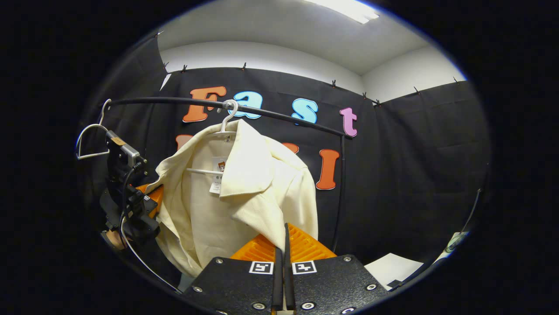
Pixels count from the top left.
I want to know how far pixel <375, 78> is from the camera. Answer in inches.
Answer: It's about 61.8 in away.
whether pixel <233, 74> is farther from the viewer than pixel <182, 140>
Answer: Yes
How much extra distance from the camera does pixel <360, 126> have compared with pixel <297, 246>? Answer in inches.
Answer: About 37.9 in.
